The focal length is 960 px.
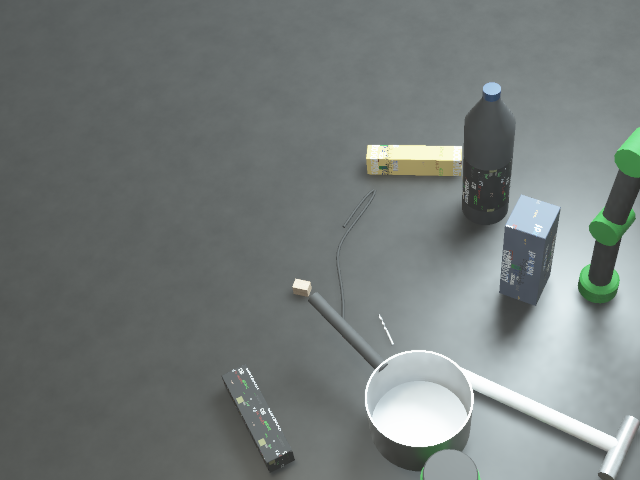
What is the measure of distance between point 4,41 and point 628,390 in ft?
5.327

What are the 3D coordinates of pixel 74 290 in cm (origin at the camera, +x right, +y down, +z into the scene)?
(-46.6, 9.6, 182.0)

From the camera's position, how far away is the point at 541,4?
2.189m

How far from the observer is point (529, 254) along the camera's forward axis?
159.4 cm

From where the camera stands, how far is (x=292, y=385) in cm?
164.8

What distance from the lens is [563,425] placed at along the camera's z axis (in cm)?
153.1

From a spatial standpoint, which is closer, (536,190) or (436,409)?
(436,409)

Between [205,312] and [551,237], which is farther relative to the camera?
[205,312]

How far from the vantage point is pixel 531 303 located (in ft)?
5.569

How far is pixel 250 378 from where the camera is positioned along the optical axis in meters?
1.621

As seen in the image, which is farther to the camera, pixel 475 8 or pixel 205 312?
pixel 475 8

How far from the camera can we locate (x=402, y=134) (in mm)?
1984

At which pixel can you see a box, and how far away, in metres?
(258, 418), 1.573 metres

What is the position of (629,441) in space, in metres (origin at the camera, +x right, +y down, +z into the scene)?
(0.485, 0.316, 1.503)

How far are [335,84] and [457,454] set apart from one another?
955mm

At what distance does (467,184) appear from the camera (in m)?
1.758

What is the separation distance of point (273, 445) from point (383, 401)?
202 millimetres

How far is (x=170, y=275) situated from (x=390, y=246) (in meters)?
0.420
